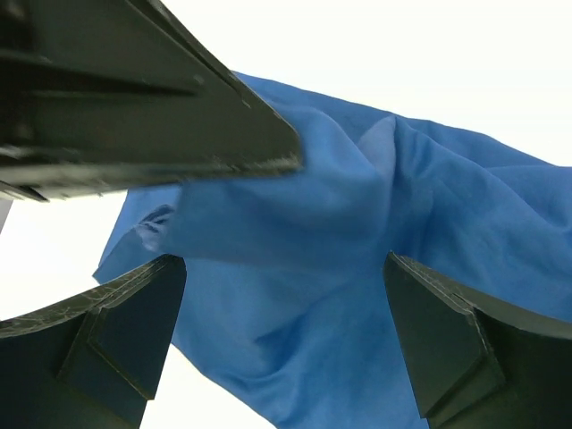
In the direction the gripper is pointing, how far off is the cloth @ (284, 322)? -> Around 3.3 cm
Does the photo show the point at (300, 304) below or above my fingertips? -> Below
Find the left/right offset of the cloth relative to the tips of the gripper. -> Right by 0.3 cm
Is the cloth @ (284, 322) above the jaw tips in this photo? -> No
